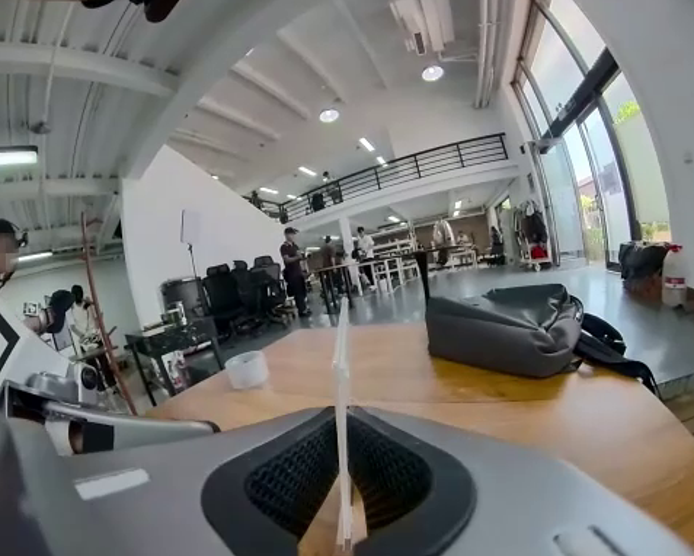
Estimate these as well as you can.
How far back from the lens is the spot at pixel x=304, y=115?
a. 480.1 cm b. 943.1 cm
a. 480.1 cm
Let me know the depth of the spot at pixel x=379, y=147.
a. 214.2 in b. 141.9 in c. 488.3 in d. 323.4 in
a. 214.2 in
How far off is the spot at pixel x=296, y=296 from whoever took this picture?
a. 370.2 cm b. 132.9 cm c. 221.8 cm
a. 370.2 cm
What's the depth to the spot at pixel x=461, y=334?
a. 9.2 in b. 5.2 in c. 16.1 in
c. 16.1 in
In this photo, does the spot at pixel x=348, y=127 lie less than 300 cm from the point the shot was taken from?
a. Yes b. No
b. No
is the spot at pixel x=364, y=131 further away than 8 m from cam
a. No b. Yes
a. No
